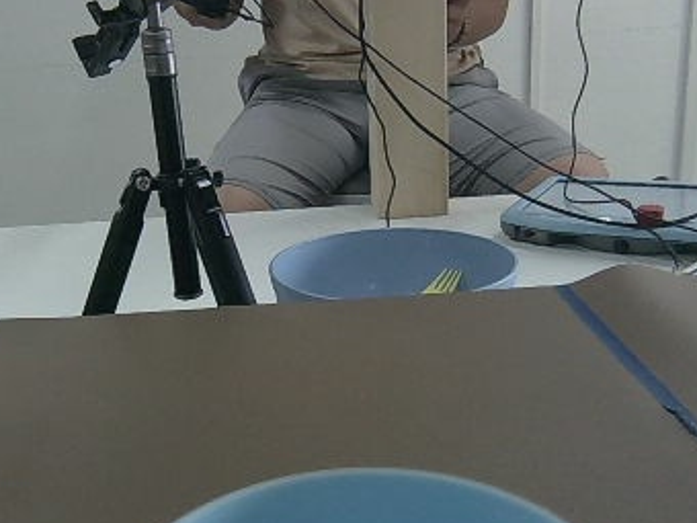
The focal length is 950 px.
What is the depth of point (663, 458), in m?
0.43
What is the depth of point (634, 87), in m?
2.53
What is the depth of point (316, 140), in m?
1.51
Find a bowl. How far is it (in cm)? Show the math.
Pixel: (370, 263)
Opposite edges: (269, 269), (512, 255)
Apparent span = sqrt((512 - 269)^2 + (269 - 255)^2) = 243 px
Physical span: about 19.6 cm
Depth = focal length * physical span / apparent span = 950 * 19.6 / 243 = 76.6 cm
